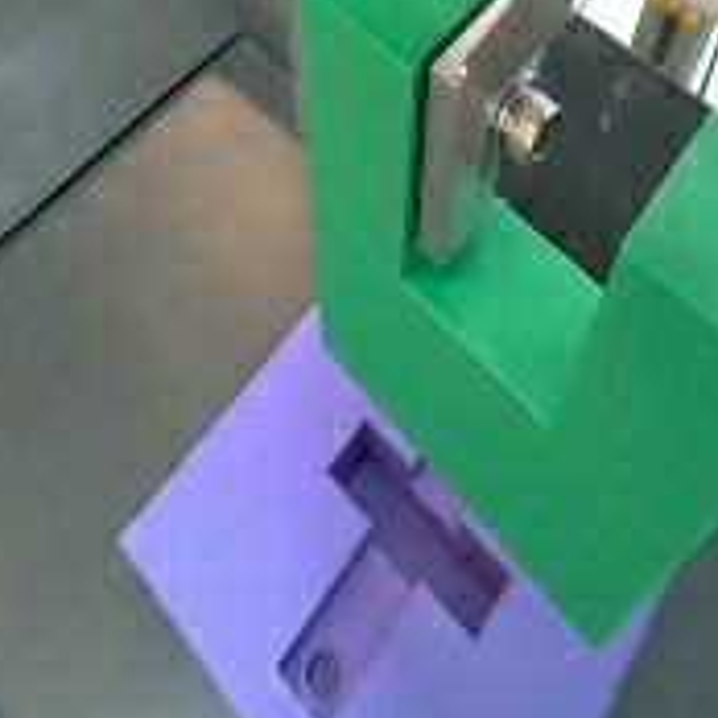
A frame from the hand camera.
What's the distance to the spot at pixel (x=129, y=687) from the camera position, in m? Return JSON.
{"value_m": 0.374}
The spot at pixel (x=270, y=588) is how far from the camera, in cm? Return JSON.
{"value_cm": 34.2}
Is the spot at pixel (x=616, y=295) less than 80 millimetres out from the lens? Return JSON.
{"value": false}
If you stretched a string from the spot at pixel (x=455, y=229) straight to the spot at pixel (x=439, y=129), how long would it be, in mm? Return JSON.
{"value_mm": 22}
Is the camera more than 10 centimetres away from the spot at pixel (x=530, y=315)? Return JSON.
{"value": true}
